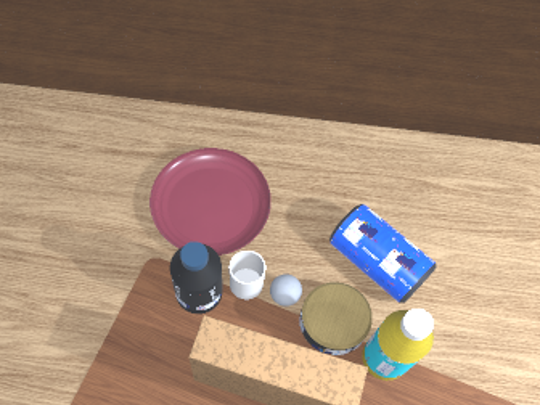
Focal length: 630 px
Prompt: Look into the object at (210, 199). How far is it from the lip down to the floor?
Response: Approximately 15 millimetres

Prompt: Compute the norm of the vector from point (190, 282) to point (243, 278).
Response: Approximately 118 millimetres

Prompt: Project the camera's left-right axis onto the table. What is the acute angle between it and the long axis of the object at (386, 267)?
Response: Approximately 43°

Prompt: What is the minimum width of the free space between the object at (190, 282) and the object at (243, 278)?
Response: Approximately 10 millimetres

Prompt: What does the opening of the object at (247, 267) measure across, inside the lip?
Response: Approximately 40 millimetres

